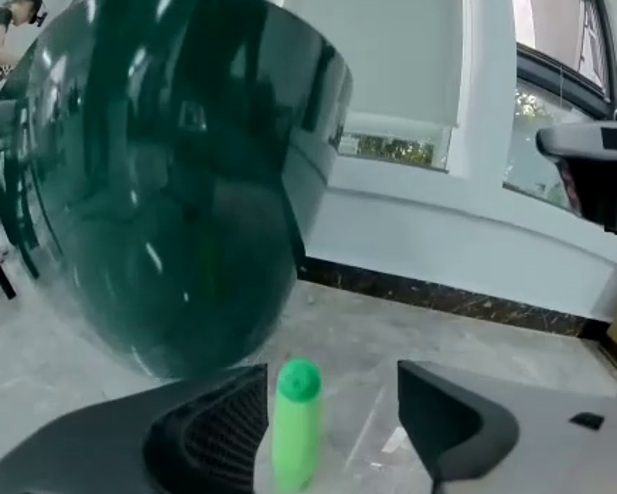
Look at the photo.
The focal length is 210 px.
**Question:** closer to camera: the point at (450, 136) or the point at (463, 303)?
**Answer:** The point at (463, 303).

**Question:** Distance between the point at (341, 341) and the point at (450, 136) please
In inches, please.
**Answer:** 34.2 inches.

**Question:** Measure the point at (381, 74) to the point at (428, 164), straight line. In inches, please.
**Answer:** 16.4 inches.

**Question:** Which one is deeper in the image, the point at (341, 341) or the point at (464, 133)?
**Answer:** The point at (464, 133).

**Question:** Is the point at (428, 164) further away from the camera than the point at (419, 213)?
**Answer:** Yes.

**Question:** Please estimate how far the point at (464, 133) lies from the point at (463, 303). In inches, please.
**Answer:** 23.3 inches.

**Question:** How far away does the point at (381, 74) sit from the point where this was shot (inches)?
**Answer:** 25.9 inches.

